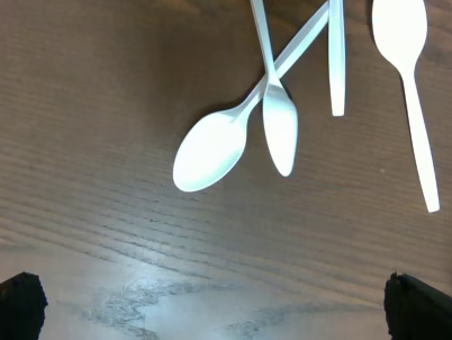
fingers to the spoon seen at <399, 6> forward along the tool axis (inches):
7.6
the spoon seen at <399, 6> vertical displacement from gripper boresight, wrist camera (inches):
up: 2.4
required lateral move for the spoon seen at <399, 6>:
right
